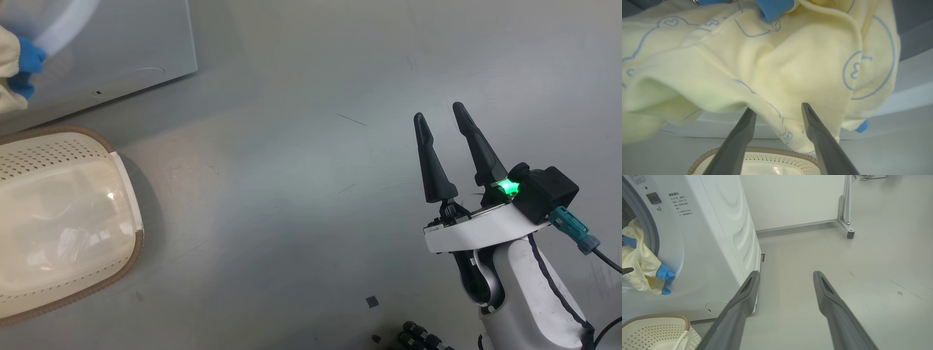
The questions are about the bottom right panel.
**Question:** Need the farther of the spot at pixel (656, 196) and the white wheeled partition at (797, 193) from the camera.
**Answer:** The white wheeled partition at (797, 193), I'd say.

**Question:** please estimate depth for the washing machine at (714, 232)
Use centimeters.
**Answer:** Looks like 28.4 cm.

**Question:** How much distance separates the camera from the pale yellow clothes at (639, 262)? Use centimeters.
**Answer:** Roughly 30.0 cm from the viewpoint.

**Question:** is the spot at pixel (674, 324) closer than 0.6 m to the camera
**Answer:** Yes

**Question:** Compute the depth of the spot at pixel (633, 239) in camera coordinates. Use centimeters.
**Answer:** About 33.6 cm from the camera.

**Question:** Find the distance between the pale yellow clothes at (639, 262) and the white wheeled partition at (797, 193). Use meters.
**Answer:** Roughly 0.726 m.

